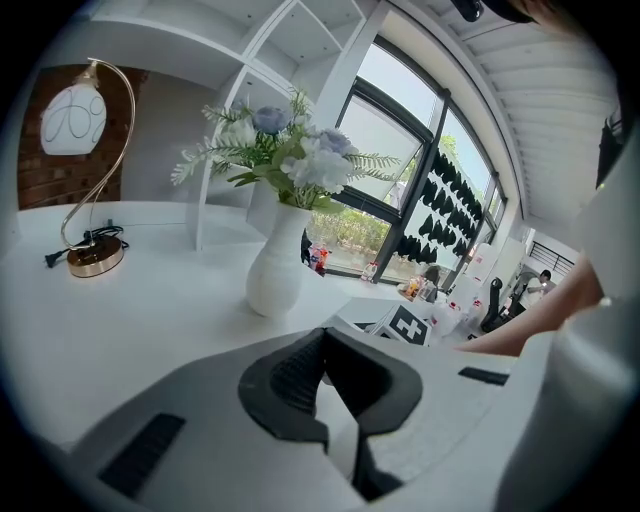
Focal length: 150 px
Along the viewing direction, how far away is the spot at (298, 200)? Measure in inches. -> Approx. 7.8 in
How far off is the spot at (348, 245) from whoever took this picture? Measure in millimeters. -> Approx. 1426 mm
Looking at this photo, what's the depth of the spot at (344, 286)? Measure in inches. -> Approx. 49.4 in
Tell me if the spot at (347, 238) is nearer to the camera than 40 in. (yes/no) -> No
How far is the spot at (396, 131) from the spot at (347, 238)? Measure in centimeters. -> Approx. 108.3 cm
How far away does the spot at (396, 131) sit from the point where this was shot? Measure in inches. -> Approx. 40.4 in
